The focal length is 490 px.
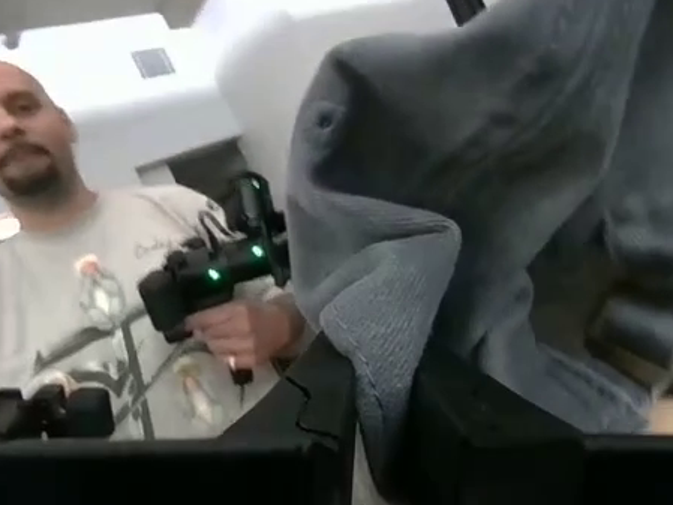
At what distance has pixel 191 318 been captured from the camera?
0.610 m

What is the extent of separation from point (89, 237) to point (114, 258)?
6.3 cm

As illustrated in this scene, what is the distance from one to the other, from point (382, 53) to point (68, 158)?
856 mm

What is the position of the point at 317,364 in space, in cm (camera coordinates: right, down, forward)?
(-0.3, 1.8, 7.9)

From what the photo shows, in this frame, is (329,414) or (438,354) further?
(438,354)

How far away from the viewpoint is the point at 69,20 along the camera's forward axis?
3.329m

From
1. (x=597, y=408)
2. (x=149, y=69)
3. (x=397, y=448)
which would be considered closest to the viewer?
(x=397, y=448)

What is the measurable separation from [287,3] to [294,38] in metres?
0.224

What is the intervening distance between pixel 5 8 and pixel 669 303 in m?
3.861

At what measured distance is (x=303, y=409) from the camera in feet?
0.211

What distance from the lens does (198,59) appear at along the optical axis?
383.5cm

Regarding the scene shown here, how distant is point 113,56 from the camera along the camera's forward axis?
11.476 ft

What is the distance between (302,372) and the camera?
0.075 meters

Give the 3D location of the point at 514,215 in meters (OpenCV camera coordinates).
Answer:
(0.039, -0.008, 0.108)

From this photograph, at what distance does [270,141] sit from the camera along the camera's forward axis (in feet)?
12.437

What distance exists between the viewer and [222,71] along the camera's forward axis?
12.393 ft

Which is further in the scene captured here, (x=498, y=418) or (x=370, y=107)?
(x=370, y=107)

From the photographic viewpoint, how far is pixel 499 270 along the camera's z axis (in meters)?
0.110

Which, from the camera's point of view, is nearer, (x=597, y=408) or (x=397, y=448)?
(x=397, y=448)

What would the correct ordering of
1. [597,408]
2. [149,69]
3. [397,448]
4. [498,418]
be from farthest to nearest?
[149,69] > [597,408] > [397,448] > [498,418]

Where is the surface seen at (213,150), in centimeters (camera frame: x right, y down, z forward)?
(-97.0, -80.4, 381.3)

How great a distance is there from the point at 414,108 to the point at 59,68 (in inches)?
155.32

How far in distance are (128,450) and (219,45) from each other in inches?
161.42
